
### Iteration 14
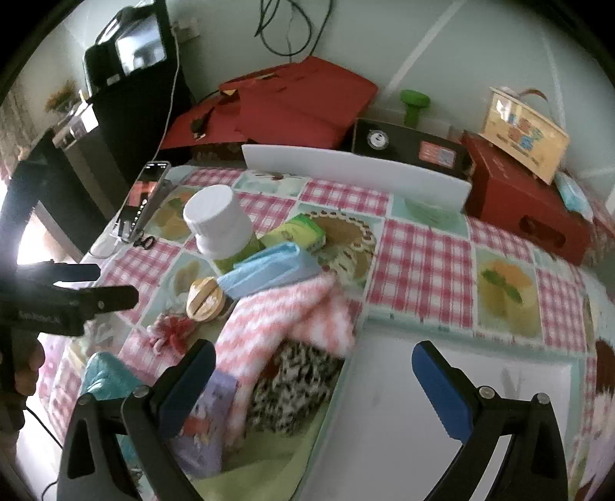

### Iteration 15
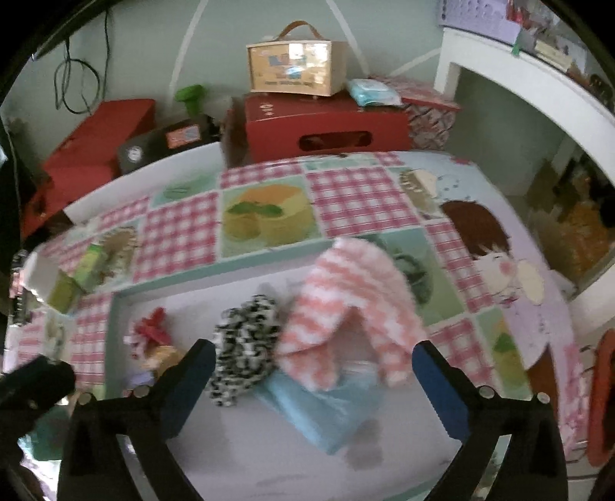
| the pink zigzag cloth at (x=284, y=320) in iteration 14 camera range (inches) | 6.4 |
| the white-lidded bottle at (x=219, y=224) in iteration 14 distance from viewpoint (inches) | 7.1 |
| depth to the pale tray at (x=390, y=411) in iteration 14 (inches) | 6.5 |
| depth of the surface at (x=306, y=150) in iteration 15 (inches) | 15.6 |
